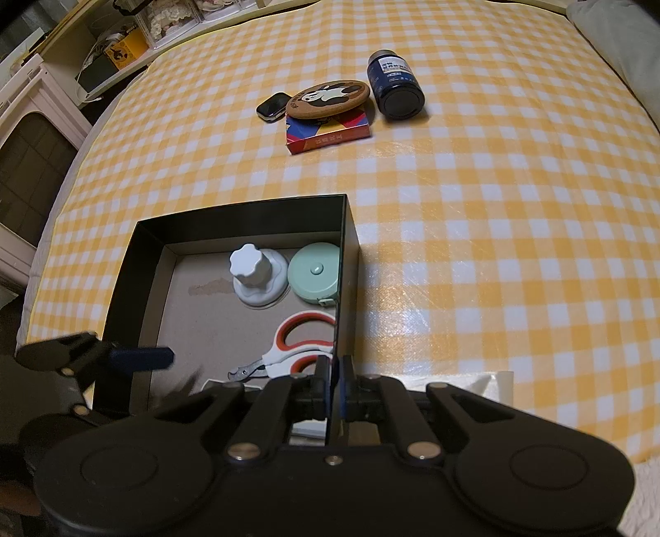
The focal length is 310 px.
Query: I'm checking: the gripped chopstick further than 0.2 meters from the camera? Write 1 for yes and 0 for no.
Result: There isn't a gripped chopstick in this view.
Query: Is distance camera to the card box at pixel (330, 139) smaller than 0.5 meters? Write 1 for yes and 0 for no.
Result: 1
Query: Give a pixel on a checked bedspread, and its distance along the optical axis in m.
Result: (495, 248), 0.228 meters
Query: Estimate the distance from the camera to the surface at (245, 370).
Result: Around 0.227 meters.
Query: Where in the image can you see a blue bottle?
Result: (396, 85)
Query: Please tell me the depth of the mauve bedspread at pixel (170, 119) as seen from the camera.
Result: There isn't a mauve bedspread in this view.
